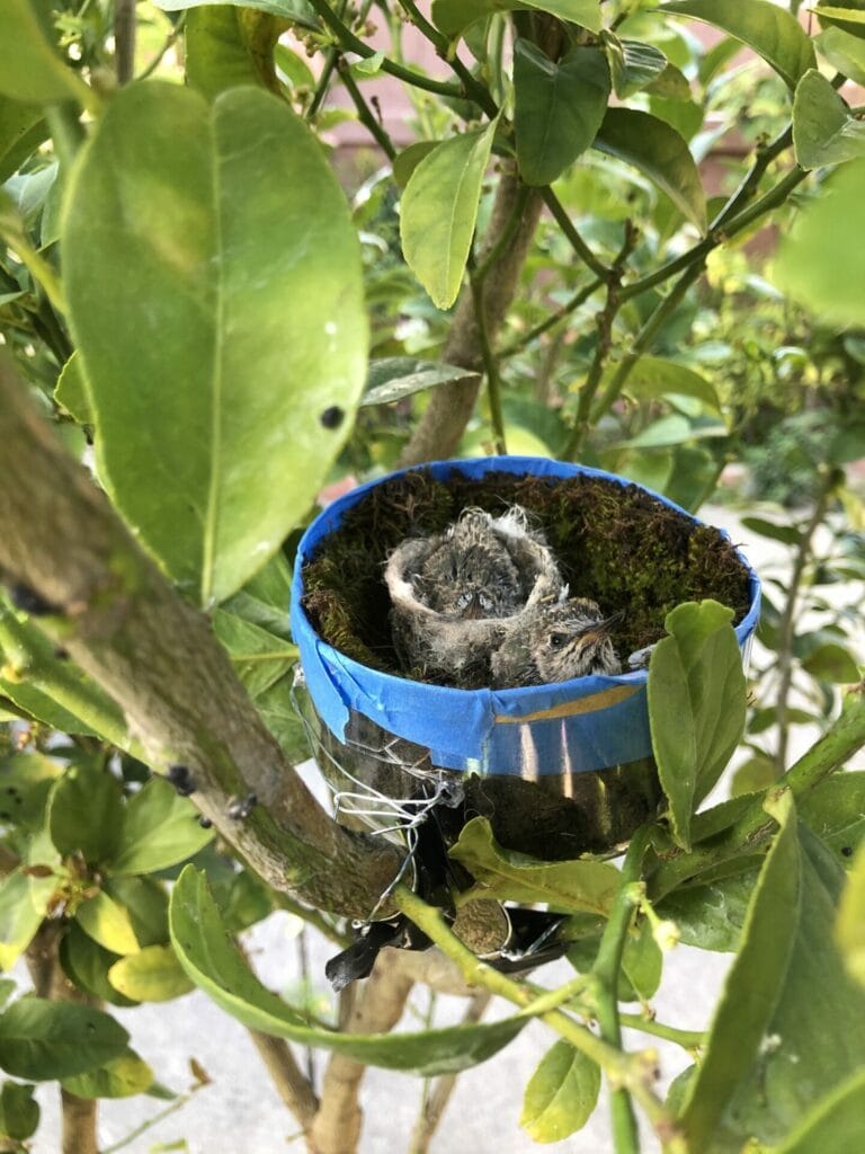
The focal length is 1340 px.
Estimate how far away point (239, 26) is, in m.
0.372
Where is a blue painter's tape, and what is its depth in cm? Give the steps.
Location: (488, 713)
Endpoints: (294, 627), (743, 658)
Size in the image = sqrt((743 - 294)**2 + (658 - 627)**2) = 450 px
Physical size ~ 10.4 cm
Distance = focal length * physical size / size in the image = 1340 * 10.4 / 450 = 31.0 cm
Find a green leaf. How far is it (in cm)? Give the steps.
Location: (220, 318)
Endpoints: (192, 91), (229, 594)
Size in the image = sqrt((229 - 192)**2 + (594 - 91)**2) = 504 px
Physical size ~ 9.1 cm
Distance = focal length * physical size / size in the image = 1340 * 9.1 / 504 = 24.2 cm
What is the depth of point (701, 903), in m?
0.339
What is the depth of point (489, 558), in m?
0.382
